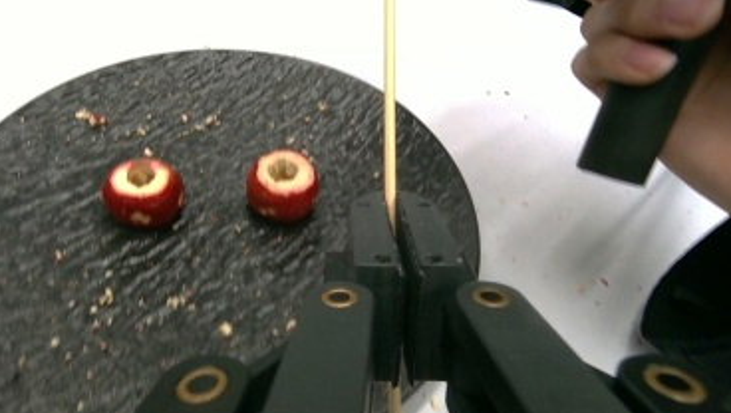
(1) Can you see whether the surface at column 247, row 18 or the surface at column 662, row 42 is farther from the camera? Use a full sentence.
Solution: Given the surface at column 247, row 18 and the surface at column 662, row 42, the farther one from the lens is the surface at column 247, row 18.
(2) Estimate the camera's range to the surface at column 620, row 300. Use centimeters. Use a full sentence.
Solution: The surface at column 620, row 300 is at a depth of 20.9 centimeters.
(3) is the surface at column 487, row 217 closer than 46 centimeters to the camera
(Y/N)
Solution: Y
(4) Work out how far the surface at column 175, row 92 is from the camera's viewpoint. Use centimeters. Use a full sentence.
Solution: The range from the camera to the surface at column 175, row 92 is 22.0 centimeters.
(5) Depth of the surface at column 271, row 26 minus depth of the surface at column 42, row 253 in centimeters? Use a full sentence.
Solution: The offset in depth of the surface at column 271, row 26 relative to the surface at column 42, row 253 is 16.0 centimeters.
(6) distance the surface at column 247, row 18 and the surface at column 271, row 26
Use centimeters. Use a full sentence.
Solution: The distance from the surface at column 247, row 18 to the surface at column 271, row 26 is 1.9 centimeters.
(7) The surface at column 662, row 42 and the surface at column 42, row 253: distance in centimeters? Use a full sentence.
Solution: The vector from the surface at column 662, row 42 to the surface at column 42, row 253 has a length of 22.7 centimeters.
